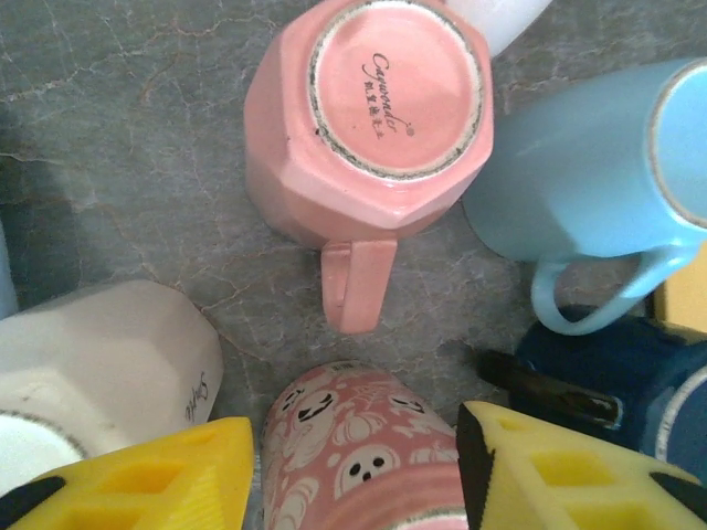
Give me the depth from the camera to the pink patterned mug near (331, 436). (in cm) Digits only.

14.7

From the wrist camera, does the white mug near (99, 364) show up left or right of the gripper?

left

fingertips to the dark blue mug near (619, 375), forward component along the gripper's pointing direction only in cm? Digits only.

7.7

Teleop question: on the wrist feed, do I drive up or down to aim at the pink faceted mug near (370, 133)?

up

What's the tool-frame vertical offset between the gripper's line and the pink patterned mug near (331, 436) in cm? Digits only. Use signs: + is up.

-4.4

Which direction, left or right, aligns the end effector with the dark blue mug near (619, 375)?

right

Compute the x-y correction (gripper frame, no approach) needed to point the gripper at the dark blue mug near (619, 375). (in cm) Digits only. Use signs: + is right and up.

[11.3, -5.0]

